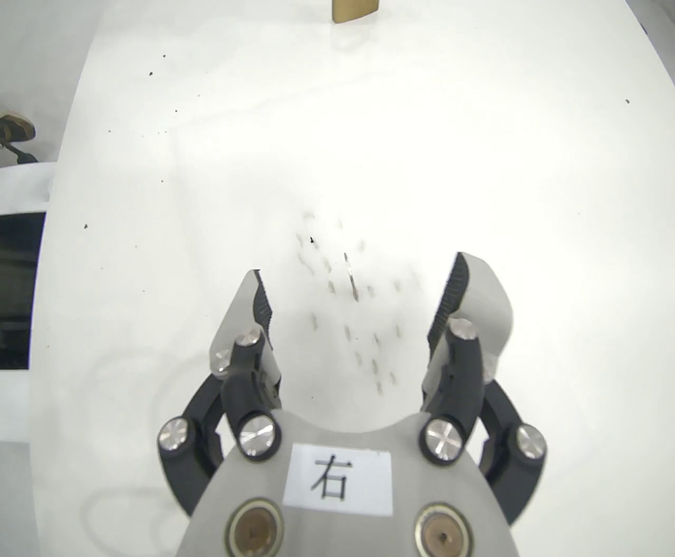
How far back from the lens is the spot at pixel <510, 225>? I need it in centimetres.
16.8 centimetres.

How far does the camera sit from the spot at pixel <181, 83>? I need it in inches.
7.5 inches.

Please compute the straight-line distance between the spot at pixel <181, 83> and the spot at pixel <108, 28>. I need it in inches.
4.8 inches.

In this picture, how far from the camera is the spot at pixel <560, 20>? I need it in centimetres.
21.7 centimetres.

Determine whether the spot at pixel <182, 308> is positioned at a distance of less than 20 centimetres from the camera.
Yes.

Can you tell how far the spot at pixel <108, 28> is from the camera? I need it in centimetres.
20.7 centimetres.

